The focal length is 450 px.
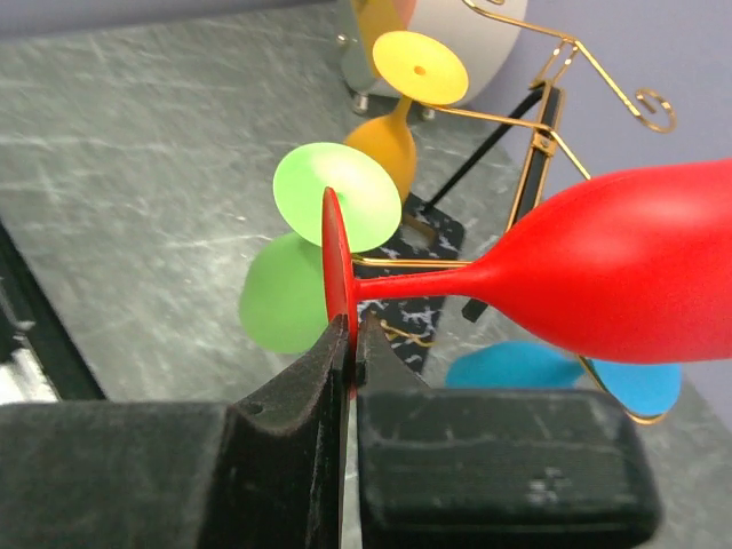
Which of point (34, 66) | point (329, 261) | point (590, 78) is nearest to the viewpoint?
point (329, 261)

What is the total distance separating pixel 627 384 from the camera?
0.879ft

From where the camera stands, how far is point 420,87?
0.322m

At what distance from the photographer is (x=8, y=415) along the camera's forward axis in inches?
1.35

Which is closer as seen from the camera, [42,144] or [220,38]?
[42,144]

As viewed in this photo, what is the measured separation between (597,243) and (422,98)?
200 millimetres

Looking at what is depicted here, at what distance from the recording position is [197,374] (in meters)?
0.447

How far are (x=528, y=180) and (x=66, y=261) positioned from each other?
1.437 ft

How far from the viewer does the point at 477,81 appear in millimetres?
636

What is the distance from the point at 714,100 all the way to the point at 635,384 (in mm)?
476

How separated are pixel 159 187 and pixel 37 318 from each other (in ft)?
0.605

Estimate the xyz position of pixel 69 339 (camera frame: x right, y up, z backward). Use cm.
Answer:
(-29.0, -6.4, -42.2)

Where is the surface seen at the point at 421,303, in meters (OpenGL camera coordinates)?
(0.059, -0.041, -0.567)

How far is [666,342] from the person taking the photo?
15.8 cm

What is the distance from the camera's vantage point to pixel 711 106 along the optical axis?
55.6 cm

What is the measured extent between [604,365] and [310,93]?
568 mm

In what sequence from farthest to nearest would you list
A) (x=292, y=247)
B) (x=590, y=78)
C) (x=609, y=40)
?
(x=590, y=78) → (x=609, y=40) → (x=292, y=247)

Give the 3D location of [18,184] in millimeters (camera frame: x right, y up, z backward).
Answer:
(-364, 89, -454)

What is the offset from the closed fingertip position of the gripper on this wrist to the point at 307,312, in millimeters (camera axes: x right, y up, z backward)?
(-45, -13, -173)

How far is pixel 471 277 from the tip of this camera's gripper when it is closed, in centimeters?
4.6

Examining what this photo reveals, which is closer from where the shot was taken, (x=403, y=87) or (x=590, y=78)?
(x=403, y=87)

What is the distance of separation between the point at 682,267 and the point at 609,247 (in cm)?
2.4

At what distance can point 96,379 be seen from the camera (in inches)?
16.18

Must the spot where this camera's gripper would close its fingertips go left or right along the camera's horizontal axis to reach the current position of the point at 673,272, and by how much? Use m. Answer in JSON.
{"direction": "right", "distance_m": 0.103}

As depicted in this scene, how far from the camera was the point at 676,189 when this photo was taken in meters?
0.157

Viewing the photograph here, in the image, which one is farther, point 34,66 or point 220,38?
point 220,38

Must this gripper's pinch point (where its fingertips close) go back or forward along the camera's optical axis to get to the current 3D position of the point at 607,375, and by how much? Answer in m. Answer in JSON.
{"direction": "forward", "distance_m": 0.117}
